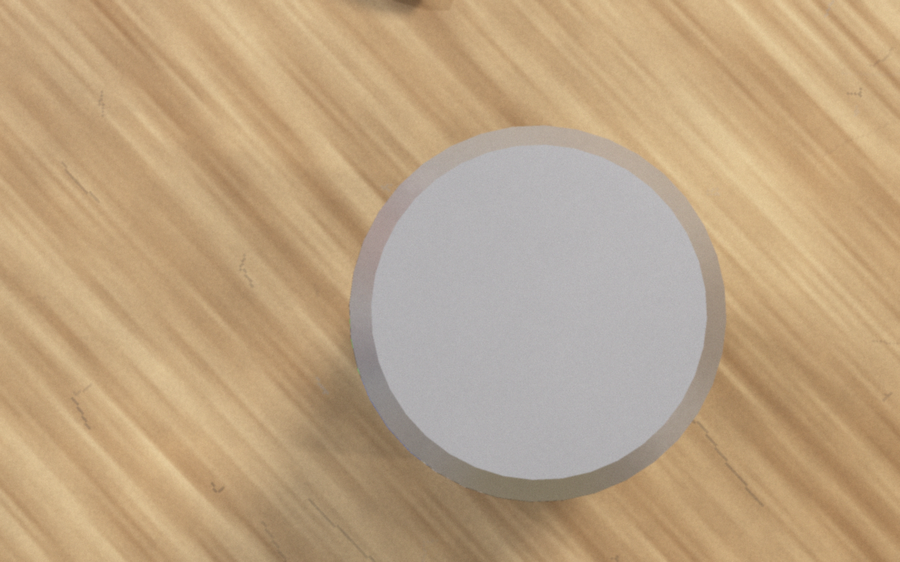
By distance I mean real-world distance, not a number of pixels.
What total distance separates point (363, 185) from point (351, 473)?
0.071 m

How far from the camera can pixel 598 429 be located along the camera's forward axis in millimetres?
291

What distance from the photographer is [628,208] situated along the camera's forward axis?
11.54 inches

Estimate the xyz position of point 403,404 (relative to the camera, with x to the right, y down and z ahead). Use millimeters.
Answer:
(-8, 21, 291)

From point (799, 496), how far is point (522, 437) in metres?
0.143

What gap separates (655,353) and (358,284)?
5.3 centimetres

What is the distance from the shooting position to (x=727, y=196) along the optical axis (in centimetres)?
41.6

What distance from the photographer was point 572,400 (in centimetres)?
29.1

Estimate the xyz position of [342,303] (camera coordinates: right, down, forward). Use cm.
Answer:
(-2.6, 0.5, 41.4)

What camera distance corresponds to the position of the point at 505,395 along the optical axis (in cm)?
29.1

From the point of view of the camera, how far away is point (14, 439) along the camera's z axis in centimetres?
41.2

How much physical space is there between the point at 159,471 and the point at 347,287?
2.52 inches

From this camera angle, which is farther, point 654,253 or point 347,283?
point 347,283

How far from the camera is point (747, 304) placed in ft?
1.359

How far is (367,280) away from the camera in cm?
29.4

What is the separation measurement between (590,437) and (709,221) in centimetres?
13.7

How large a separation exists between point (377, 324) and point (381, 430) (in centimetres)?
12.4

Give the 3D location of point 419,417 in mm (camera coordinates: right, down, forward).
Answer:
(-5, 24, 291)

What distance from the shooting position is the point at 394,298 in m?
0.292

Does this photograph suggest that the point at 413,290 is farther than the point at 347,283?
No
